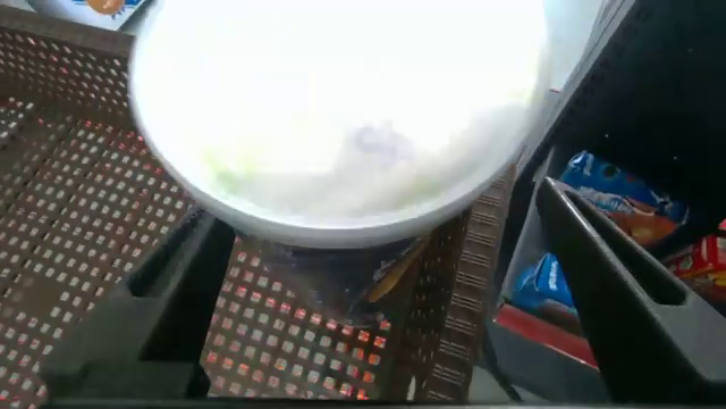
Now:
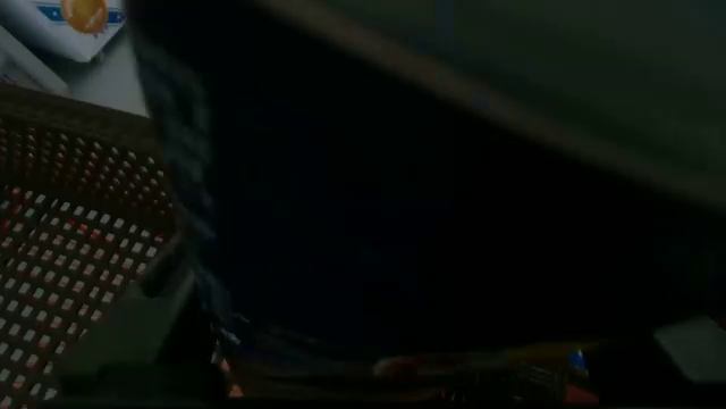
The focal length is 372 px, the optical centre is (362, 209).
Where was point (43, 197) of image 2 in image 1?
[112, 130]
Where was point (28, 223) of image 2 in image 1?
[101, 149]
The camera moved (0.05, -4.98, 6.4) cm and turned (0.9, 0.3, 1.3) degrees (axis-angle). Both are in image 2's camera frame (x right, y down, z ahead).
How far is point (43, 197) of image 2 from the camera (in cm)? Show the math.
Same point in image 1: (112, 130)
Lens distortion: small
Without the rotation = (112, 130) rotated by (-0.9, -0.3, -1.3) degrees = (108, 142)
Disparity in x = 108 − 43 = 65 px
Pixels from centre = 108 − 362 = -254 px
Depth = (focal length × move right − pixels from centre × move ahead) ÷ disparity = (372 × 0.05 − (-254) × 6.4) ÷ 65 = (18.6 − (-1625.6)) ÷ 65 = 1644.2 ÷ 65 = 25.3 cm
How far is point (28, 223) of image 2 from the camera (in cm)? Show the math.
Same point in image 1: (101, 149)
Lens distortion: small
Without the rotation = (101, 149) rotated by (-0.9, -0.3, -1.3) degrees = (97, 161)
Disparity in x = 97 − 28 = 69 px
Pixels from centre = 97 − 362 = -265 px
Depth = (focal length × move right − pixels from centre × move ahead) ÷ disparity = (372 × 0.05 − (-265) × 6.4) ÷ 69 = (18.6 − (-1696)) ÷ 69 = 1714.6 ÷ 69 = 24.8 cm
